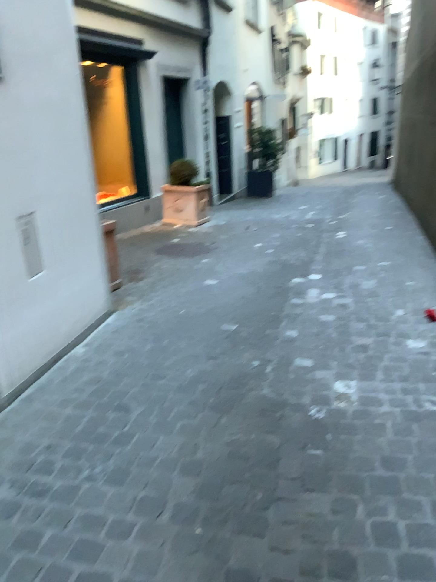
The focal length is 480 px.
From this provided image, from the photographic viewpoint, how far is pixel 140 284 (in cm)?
423

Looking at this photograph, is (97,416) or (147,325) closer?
(97,416)

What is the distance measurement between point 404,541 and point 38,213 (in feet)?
7.18

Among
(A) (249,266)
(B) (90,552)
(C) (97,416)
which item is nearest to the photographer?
(B) (90,552)

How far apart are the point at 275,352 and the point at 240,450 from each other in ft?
3.15

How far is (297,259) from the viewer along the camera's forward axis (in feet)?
16.1

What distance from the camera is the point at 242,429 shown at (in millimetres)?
2100

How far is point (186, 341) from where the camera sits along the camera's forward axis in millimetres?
3010

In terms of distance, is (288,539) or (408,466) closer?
(288,539)

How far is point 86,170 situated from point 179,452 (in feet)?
6.37

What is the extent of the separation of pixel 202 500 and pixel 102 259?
90.4 inches

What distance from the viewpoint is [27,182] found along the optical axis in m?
2.44

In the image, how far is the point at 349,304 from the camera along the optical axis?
3.59 meters

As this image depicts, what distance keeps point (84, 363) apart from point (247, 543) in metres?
1.51

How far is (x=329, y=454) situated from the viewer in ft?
6.28

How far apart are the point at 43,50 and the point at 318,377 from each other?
228cm

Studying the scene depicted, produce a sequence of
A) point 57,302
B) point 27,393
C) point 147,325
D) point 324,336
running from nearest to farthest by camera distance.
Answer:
point 27,393
point 57,302
point 324,336
point 147,325

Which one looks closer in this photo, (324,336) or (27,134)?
(27,134)

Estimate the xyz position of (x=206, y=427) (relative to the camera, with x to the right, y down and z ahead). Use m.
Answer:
(-0.05, 0.62, 2.11)

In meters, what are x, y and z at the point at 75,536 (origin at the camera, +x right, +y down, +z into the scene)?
(-0.45, 0.79, 1.53)

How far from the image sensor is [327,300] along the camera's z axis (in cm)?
371

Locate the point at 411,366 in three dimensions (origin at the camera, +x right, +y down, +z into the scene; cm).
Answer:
(105, 44, 261)

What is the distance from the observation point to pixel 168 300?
3793 mm
